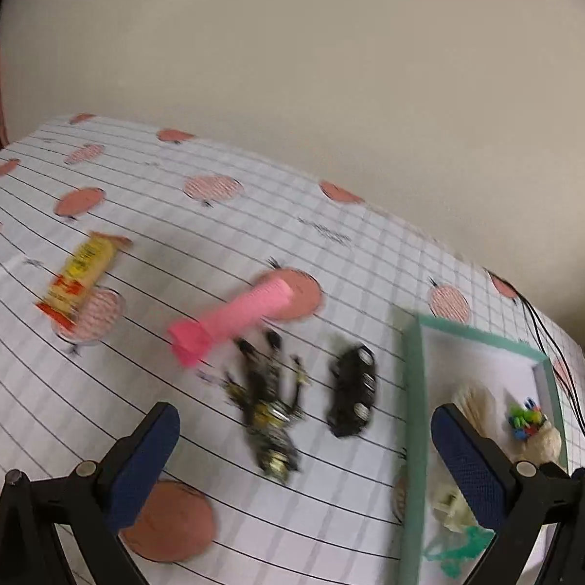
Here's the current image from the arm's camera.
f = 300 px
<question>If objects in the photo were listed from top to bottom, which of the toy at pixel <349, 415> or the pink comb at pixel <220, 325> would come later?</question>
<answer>The toy.</answer>
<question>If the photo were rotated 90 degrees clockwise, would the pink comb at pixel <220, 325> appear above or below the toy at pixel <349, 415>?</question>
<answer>Above.</answer>
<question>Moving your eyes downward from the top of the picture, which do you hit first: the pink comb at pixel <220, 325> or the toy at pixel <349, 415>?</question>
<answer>The pink comb.</answer>
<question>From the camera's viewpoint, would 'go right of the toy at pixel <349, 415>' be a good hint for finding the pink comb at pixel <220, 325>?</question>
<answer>No.</answer>
